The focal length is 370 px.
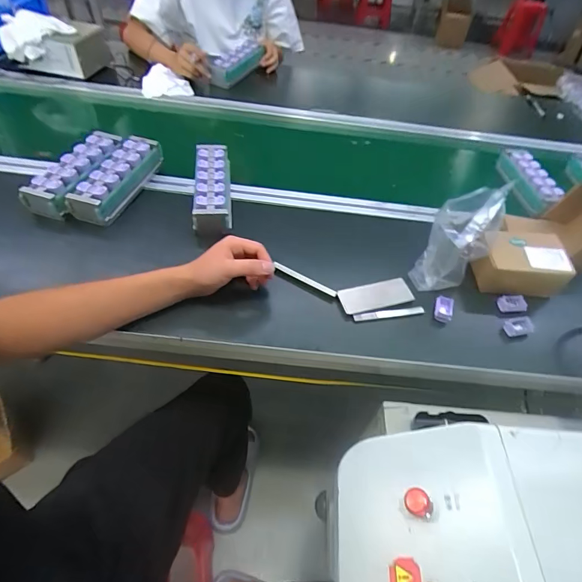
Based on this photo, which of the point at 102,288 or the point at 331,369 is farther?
the point at 331,369

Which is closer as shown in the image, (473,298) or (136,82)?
(473,298)

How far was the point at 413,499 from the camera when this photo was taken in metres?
0.349

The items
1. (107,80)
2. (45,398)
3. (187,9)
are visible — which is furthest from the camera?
(45,398)

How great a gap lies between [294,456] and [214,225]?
82.6 cm

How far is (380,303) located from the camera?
0.525 metres

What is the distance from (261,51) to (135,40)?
1.096 feet

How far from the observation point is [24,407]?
111.3 centimetres

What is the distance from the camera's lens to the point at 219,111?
34.94 inches

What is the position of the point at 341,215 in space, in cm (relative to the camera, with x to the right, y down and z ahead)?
(9.3, -13.8, 66.1)

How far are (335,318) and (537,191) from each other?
0.528 m

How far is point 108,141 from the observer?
0.649m

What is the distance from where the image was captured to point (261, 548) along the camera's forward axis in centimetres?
93.3

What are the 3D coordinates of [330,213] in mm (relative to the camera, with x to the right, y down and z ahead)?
(72, -141, 660)

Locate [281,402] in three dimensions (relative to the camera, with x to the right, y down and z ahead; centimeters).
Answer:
(-2.4, 29.0, 95.0)

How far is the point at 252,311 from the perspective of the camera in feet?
1.673

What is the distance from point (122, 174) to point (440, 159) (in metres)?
0.768

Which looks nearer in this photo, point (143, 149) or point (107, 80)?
point (143, 149)

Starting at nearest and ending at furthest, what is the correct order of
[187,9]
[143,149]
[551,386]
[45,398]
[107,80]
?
1. [551,386]
2. [143,149]
3. [107,80]
4. [187,9]
5. [45,398]

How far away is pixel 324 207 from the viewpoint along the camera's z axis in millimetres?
661

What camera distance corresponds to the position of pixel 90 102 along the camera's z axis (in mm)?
920

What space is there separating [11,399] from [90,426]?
0.233 meters

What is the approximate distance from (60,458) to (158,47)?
3.854 feet
